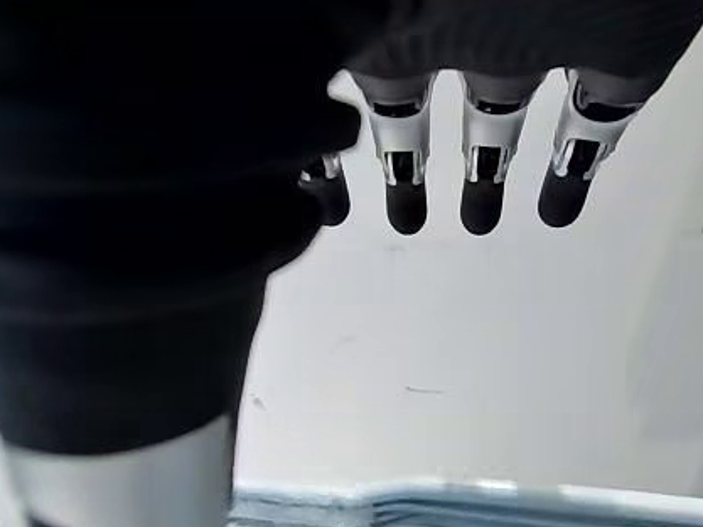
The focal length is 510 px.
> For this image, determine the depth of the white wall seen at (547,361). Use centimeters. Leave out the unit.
57.4
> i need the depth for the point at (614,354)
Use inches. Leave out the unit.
22.1
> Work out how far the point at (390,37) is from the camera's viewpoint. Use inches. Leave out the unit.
2.8
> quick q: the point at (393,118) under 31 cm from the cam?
Yep
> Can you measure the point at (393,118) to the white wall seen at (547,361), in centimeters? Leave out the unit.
50.3
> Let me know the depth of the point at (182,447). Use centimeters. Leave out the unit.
6.8
